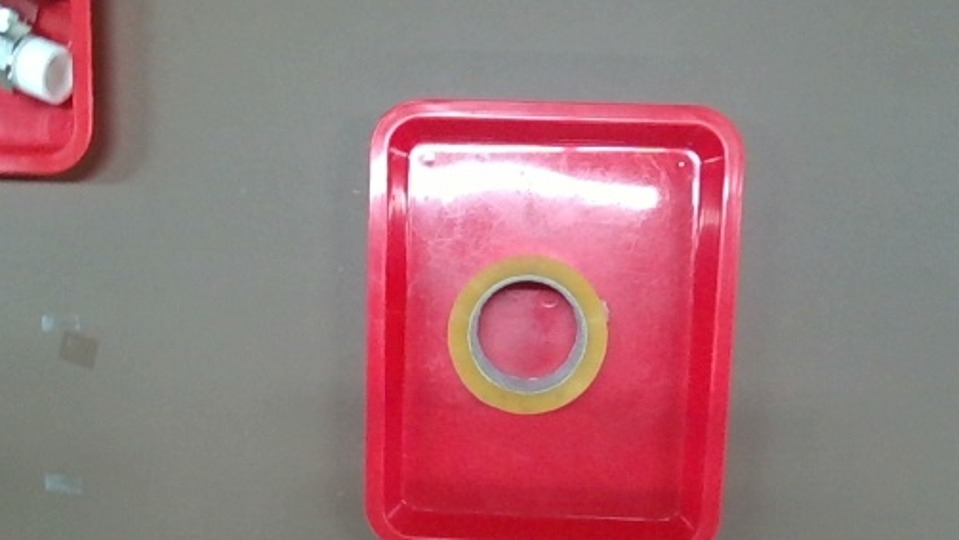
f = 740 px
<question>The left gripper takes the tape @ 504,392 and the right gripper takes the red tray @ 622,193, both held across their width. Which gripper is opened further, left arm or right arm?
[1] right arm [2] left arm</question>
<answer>1</answer>
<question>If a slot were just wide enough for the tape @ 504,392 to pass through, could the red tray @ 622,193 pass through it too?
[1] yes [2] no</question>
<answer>2</answer>
